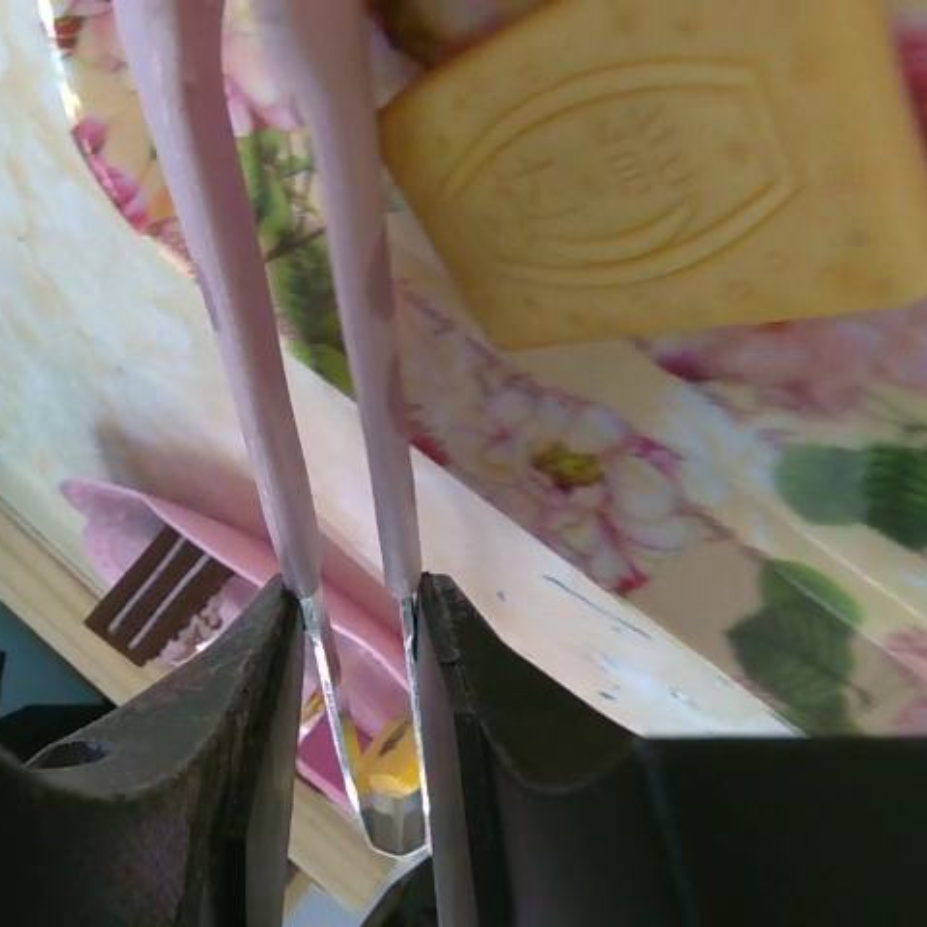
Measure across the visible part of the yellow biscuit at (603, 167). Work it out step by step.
True size: about 5.6 cm
Endpoints: (403, 189), (917, 133)
Size in pixels = sqrt((917 - 403)^2 + (189 - 133)^2) = 517 px
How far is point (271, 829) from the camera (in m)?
0.100
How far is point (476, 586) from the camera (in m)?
0.203
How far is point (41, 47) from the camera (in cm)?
15.6
